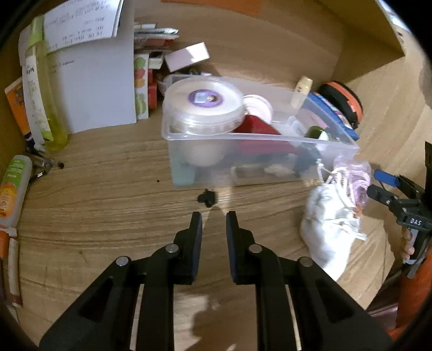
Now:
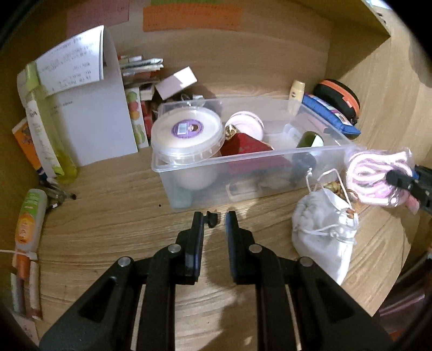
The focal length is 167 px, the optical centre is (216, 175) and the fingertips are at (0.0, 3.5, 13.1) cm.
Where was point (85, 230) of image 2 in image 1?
[73, 204]
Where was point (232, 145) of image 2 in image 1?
[244, 125]
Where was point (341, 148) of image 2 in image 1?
[344, 147]
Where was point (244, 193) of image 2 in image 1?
[249, 177]
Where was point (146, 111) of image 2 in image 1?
[151, 80]
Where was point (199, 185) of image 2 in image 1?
[206, 161]
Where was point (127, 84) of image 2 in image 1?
[137, 49]
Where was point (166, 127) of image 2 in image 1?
[182, 94]
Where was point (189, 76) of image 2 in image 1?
[201, 51]
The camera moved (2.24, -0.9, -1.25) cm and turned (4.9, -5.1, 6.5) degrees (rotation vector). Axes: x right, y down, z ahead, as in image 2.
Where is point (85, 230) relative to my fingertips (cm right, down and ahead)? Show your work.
Same point in image 1: (73, 204)
Lens distortion: too large to triangulate
Depth by eye: about 15.1 cm
Right of the camera: about -16.2 cm
Down from the camera: about 7.0 cm
Offset = (right, down, depth) - fingertips = (-16.2, 7.0, 15.1) - (0.0, 3.5, 13.1) = (-16.2, 3.5, 2.0) cm
Between the fingers? no
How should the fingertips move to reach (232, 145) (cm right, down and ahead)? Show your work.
Same point in image 1: (244, 125)
Lens distortion: small
With the camera's turn undone = (244, 125) rotated by (-4.9, 5.1, -6.5) degrees = (254, 136)
Disparity in x = 254 - 232 = 22 px
Pixels from centre = 254 - 216 = 38 px
Depth = (focal length * move right - pixels from centre * move ahead) / disparity = (167 * 2.24 - 38 * (-1.25)) / 22 = (374.08 - (-47.5)) / 22 = 421.58 / 22 = 19.2 cm
Right of the camera = (x - centre x) * depth / focal length = (232 - 216) * 19.2 / 167 = 1.8 cm
Down from the camera = (y - centre y) * depth / focal length = (145 - 175) * 19.2 / 167 = -3.4 cm
Offset = (right, down, depth) - fingertips = (1.8, -3.4, 19.2) - (0.0, 3.5, 13.1) = (1.8, -6.9, 6.1) cm
Between the fingers? no
